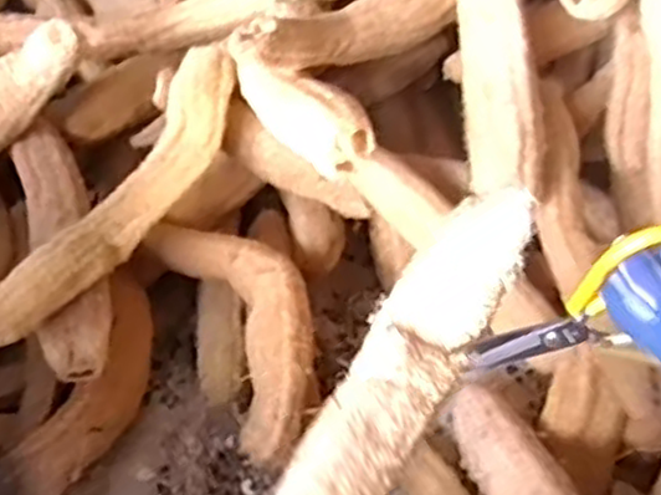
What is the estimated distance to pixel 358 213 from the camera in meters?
0.96

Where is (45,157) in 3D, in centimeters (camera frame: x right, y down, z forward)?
(-32.6, -10.3, 99.7)

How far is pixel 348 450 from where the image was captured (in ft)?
1.75

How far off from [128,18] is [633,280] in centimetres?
80.6

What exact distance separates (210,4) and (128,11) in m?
0.17

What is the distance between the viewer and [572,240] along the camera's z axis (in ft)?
2.79

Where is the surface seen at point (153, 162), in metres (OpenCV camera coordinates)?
(-0.187, -0.090, 0.922)

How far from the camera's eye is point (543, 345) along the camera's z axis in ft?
1.79

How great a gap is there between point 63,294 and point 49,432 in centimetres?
14.1

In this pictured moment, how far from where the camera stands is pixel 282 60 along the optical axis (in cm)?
83.3

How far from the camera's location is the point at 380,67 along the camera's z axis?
3.589ft

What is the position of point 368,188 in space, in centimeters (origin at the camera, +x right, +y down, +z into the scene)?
(3.9, -6.1, 89.7)

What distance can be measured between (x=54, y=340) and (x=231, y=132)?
30.6 centimetres

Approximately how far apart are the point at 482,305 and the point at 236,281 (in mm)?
408

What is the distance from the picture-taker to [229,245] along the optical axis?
0.94m

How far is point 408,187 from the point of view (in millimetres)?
887

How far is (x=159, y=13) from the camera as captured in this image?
1074 mm

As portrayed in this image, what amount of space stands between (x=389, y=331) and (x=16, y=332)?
0.37m
